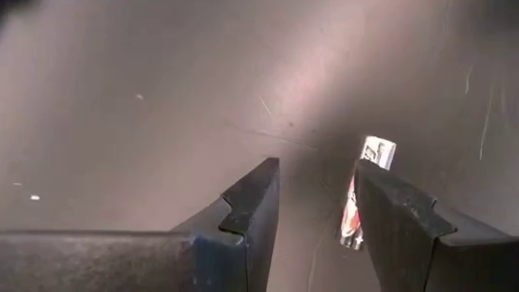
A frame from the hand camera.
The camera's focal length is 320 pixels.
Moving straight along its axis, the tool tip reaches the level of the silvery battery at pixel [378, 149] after 2.7 centimeters.
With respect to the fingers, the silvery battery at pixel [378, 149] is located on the right.
